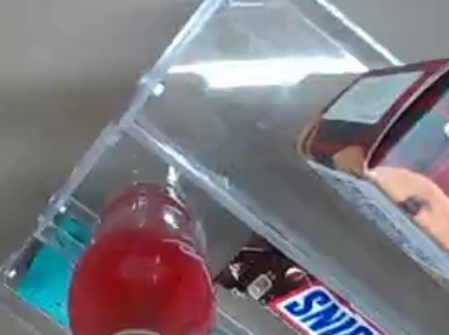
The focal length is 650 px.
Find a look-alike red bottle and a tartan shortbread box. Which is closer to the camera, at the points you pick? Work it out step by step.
Look-alike red bottle: at (142, 294), depth ~ 18.4 cm
Tartan shortbread box: at (431, 144), depth ~ 16.1 cm
Compare the depths: 16.1 < 18.4
Closer to the camera: tartan shortbread box
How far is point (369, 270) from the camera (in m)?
0.256
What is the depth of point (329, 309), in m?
0.311
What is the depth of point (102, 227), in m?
0.239
